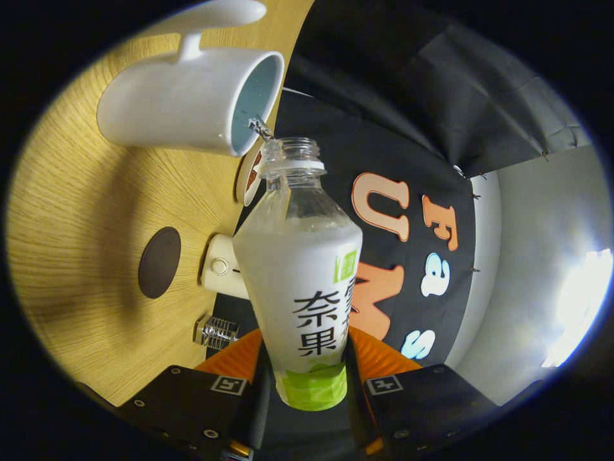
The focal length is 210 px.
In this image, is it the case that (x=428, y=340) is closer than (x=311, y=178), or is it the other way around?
(x=311, y=178)

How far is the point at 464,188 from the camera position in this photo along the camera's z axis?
1001mm

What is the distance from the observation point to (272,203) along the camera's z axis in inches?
3.27

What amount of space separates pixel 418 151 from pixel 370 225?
604 mm

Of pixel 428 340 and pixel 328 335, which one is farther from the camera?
pixel 428 340

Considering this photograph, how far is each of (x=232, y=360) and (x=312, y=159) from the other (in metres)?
0.120

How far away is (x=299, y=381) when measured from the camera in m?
0.092

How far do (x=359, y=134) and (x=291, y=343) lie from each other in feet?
3.171

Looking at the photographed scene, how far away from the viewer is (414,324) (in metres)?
0.726

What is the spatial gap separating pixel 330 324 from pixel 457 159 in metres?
1.366

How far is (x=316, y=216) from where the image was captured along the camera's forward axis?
78mm

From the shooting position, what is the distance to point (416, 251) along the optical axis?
0.790 m

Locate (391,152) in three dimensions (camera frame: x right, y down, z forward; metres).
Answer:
(0.389, -0.419, 0.862)

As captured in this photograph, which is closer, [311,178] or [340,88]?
[311,178]

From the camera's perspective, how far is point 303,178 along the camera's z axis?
3.36 inches

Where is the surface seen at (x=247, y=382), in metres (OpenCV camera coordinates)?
(-0.026, 0.074, 0.064)

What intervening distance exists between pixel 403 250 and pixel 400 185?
1.063 ft

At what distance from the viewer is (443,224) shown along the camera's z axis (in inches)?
34.41

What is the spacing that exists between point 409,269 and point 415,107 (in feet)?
2.770

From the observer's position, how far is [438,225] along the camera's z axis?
0.863m

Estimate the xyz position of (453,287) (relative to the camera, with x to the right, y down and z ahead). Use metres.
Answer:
(0.741, 0.322, 0.831)
